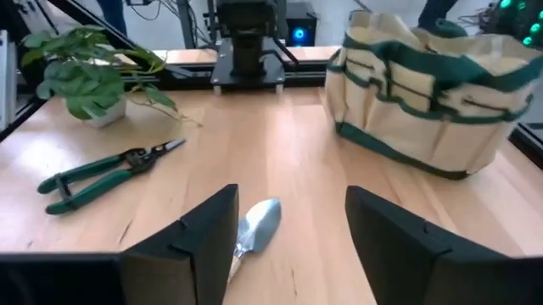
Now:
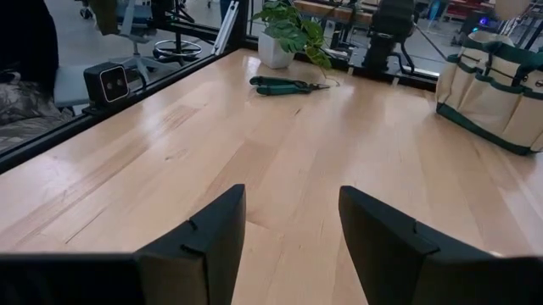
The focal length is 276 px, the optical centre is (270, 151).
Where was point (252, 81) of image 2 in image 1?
[45, 188]
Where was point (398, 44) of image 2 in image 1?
[266, 38]
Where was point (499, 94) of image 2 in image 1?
[414, 120]
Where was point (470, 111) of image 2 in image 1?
[381, 133]
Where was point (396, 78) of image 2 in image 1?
[279, 85]
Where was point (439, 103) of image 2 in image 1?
[337, 123]
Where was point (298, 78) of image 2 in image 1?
[137, 135]
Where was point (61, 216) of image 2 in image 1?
out of view
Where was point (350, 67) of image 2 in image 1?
[215, 85]
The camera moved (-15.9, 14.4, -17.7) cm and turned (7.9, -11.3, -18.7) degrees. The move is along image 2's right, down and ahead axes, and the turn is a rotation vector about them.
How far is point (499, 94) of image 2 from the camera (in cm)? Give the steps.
In image 1: (414, 120)
Lens distortion: small
Without the rotation = (414, 120) rotated by (-7.9, 11.3, 18.7) degrees = (489, 220)
Shift in y = 220 - 94 = 126 px
Pixels from centre = 220 - 151 = 69 px
Depth = (focal length · move down - pixels from centre · move ahead) / shift = (276 · 14.4 - 69 · (-17.7)) / 126 = (3974.4 - (-1221.3)) / 126 = 5195.7 / 126 = 41.2 cm
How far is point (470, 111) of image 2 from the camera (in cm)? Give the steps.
In image 1: (381, 133)
Lens distortion: small
Without the rotation = (381, 133) rotated by (-7.9, 11.3, 18.7) degrees = (445, 221)
Shift in y = 221 - 111 = 110 px
Pixels from centre = 221 - 151 = 70 px
Depth = (focal length · move down - pixels from centre · move ahead) / shift = (276 · 14.4 - 70 · (-17.7)) / 110 = (3974.4 - (-1239)) / 110 = 5213.4 / 110 = 47.4 cm
